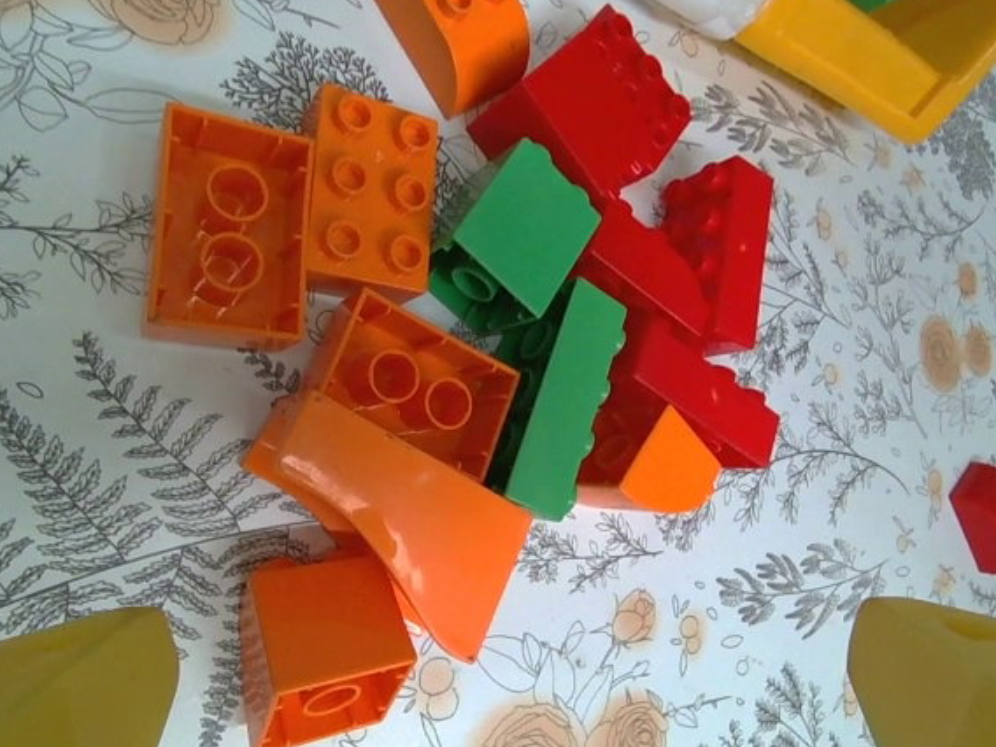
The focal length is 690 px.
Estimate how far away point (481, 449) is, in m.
0.176
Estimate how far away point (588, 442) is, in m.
0.183
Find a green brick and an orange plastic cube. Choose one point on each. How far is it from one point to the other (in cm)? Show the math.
Green brick: at (521, 223), depth ≈ 17.8 cm
Orange plastic cube: at (377, 149), depth ≈ 17.2 cm
Offset in the image plane ≈ 4.0 cm
Depth offset = 17.8 − 17.2 = 0.6 cm
Total distance = √(offset in the image plane² + depth offset²) = √(4.0² + 0.6²) = 4.0 cm
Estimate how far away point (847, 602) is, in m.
0.286
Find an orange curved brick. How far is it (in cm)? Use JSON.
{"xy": [455, 13], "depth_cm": 18.5}
